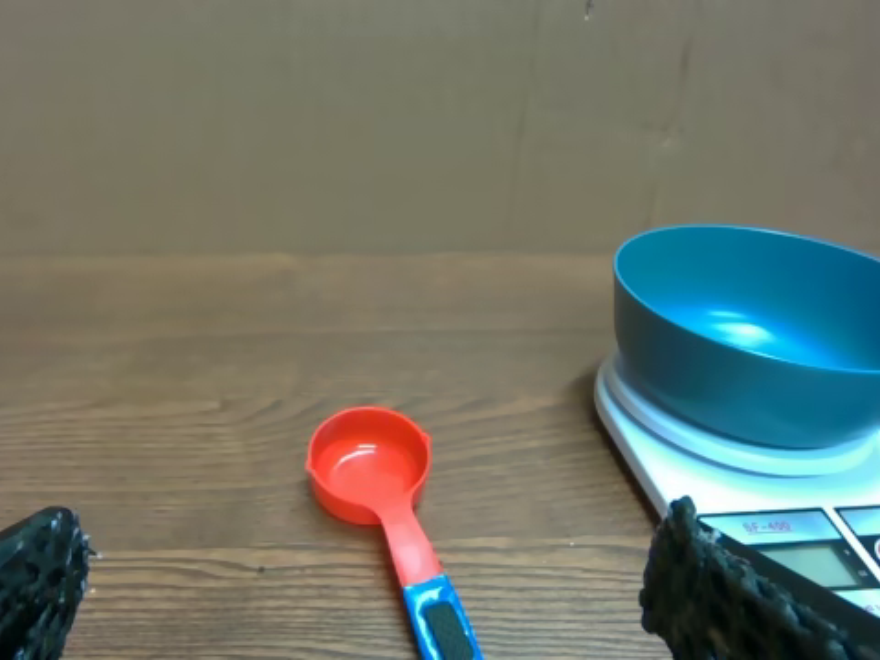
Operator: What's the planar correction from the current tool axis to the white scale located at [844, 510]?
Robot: right 22.9 centimetres, then down 13.3 centimetres
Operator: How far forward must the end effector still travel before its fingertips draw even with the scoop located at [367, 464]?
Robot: roughly 19.2 centimetres
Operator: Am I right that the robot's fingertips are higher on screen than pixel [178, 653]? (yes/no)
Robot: yes
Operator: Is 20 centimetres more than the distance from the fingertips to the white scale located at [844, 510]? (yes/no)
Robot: no
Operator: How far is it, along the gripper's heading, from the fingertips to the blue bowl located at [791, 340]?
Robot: roughly 26.6 centimetres
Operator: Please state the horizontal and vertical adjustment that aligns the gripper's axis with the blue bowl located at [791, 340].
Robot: right 26.5 centimetres, then down 9.8 centimetres
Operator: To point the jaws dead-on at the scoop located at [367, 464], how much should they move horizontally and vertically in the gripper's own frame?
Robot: left 0.4 centimetres, then down 13.8 centimetres
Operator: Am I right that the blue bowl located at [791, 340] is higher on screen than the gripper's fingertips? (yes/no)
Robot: yes
